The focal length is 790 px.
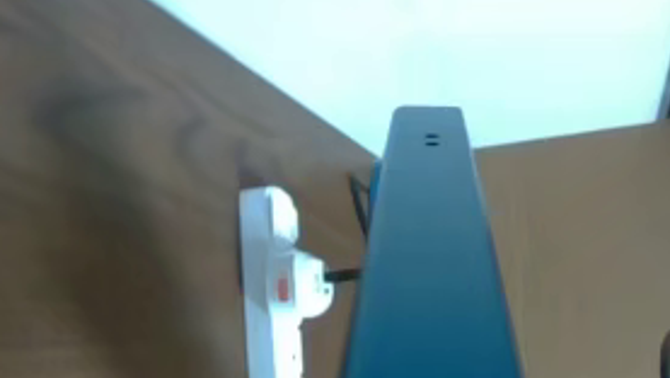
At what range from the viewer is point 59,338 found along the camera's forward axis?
40.5cm

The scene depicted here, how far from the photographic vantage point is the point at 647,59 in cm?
73.0

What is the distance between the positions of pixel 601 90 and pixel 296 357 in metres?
0.437

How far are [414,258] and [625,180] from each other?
941mm

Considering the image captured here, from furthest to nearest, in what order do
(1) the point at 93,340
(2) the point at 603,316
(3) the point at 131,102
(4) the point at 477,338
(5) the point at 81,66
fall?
(2) the point at 603,316
(3) the point at 131,102
(5) the point at 81,66
(1) the point at 93,340
(4) the point at 477,338

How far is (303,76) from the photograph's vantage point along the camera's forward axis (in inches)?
28.36

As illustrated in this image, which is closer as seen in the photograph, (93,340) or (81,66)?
(93,340)

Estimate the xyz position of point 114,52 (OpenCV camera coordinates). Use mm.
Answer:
(-131, -81, 495)

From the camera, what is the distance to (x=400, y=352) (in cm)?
7.1

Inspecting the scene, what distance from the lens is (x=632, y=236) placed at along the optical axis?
943 millimetres

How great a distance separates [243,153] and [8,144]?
0.272 meters

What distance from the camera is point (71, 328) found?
0.417 m

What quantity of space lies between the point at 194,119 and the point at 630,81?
0.459 m

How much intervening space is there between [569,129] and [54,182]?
2.331 feet

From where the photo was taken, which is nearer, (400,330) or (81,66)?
(400,330)

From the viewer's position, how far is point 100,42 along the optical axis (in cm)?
48.2

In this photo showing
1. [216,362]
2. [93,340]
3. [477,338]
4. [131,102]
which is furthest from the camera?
[216,362]

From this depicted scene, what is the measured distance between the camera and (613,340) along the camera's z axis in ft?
3.048

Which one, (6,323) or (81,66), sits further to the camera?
(81,66)

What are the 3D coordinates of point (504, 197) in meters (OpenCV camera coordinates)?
(0.221, 0.012, 1.014)

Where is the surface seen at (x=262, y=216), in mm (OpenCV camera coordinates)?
(-56, 23, 624)

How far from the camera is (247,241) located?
620mm

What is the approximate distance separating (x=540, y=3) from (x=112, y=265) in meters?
0.359
